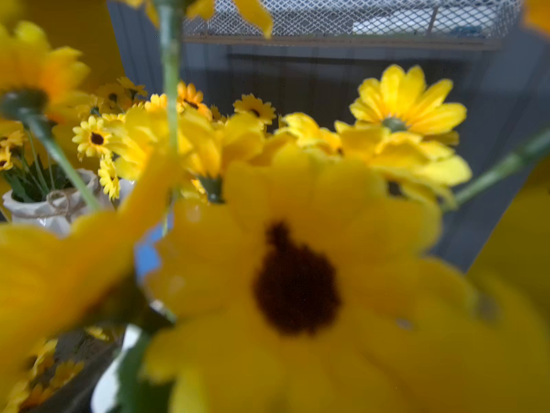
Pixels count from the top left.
What is the true 3D distance from the spot at pixel (457, 274) to the spot at pixel (81, 28), in mm?
435 millimeters
Tell me the distance from the camera to the spot at pixel (529, 51). Give it in mm.
297 millimeters
which one is more distant the spot at pixel (370, 25) or the spot at pixel (497, 96)
The spot at pixel (497, 96)
is the spot at pixel (514, 99) closer than 100 millimeters to the camera
Yes or no?
No
Determine whether the spot at pixel (457, 274) is located at a distance greater than 30 millimeters from the camera. Yes or no?
Yes
How far from the camera would you say the spot at pixel (81, 28) is, in mm?
284 millimeters
So how far away from us is the spot at pixel (383, 24) in this picture, in mm?
261 millimeters
